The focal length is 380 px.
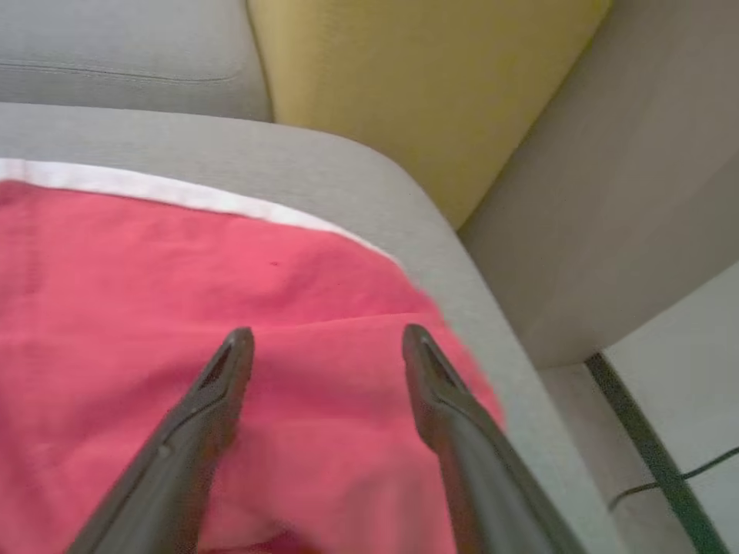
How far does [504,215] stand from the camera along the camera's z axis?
55.8cm

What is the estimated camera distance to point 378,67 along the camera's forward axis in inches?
14.76

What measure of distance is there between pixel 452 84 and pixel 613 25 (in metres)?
0.181

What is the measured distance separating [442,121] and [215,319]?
35.4 centimetres

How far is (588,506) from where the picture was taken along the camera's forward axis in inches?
7.21

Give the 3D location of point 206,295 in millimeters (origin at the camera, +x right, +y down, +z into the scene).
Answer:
(-80, 9, 178)

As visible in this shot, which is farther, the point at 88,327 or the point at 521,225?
the point at 521,225

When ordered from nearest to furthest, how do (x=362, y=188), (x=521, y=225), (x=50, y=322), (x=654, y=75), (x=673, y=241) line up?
1. (x=50, y=322)
2. (x=362, y=188)
3. (x=654, y=75)
4. (x=673, y=241)
5. (x=521, y=225)

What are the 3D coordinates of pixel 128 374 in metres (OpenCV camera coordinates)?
(-0.092, 0.037, 0.133)

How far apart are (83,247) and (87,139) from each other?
0.341ft

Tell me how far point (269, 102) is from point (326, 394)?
16.56 inches

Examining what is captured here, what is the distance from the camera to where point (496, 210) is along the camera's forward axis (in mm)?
568

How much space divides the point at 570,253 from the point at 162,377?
47.8 centimetres

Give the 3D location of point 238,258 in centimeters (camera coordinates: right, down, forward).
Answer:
(-7.1, -1.0, 19.9)

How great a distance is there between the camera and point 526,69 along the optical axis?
0.420 m

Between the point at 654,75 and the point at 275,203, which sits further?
the point at 654,75

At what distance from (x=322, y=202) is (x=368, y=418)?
16.7 cm

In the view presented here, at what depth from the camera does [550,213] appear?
504 millimetres

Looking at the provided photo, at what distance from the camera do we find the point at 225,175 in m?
0.255

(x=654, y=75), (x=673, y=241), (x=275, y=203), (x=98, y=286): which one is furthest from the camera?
(x=673, y=241)

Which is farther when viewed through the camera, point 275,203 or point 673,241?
point 673,241

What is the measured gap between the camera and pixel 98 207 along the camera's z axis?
0.193 m

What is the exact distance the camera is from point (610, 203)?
44.5 centimetres
